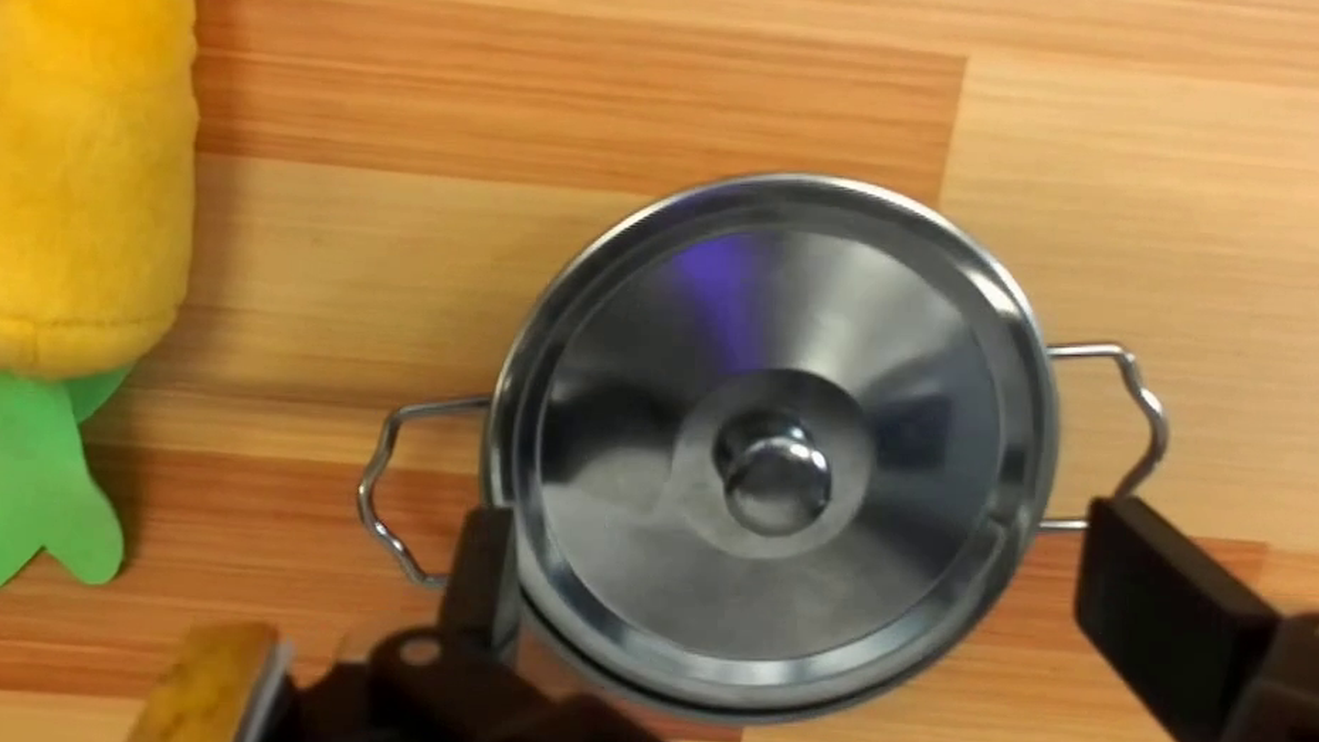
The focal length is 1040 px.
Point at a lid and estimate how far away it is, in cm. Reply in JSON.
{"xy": [769, 596], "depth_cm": 19.5}
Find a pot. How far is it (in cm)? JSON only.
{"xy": [533, 464], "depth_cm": 18.5}
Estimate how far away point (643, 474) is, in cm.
18.7
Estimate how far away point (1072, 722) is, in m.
0.245
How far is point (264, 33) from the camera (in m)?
0.198
